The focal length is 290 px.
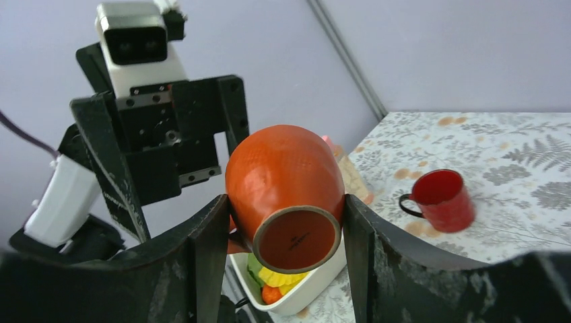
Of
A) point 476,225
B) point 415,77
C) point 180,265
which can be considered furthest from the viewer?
point 415,77

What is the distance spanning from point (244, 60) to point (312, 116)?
10.67 inches

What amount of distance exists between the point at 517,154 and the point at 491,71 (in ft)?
0.65

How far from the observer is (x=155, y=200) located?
0.26 metres

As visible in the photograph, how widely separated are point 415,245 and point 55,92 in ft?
2.79

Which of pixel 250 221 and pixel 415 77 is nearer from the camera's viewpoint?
pixel 250 221

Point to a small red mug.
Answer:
(441, 198)

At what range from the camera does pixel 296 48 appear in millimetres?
876

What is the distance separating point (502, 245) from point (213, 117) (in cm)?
48.8

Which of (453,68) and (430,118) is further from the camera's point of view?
(430,118)

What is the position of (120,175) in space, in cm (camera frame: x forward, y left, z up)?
(20.6, 11.9, -0.7)

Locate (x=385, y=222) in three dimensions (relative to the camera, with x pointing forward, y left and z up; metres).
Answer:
(0.103, -0.034, -0.020)

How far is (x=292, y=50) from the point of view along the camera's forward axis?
872 mm

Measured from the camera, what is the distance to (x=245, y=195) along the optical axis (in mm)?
126

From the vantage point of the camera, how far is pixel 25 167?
67.8 cm

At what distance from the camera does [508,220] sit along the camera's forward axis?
1.589ft

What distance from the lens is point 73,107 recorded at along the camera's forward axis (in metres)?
0.20

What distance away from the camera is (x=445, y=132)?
2.449ft
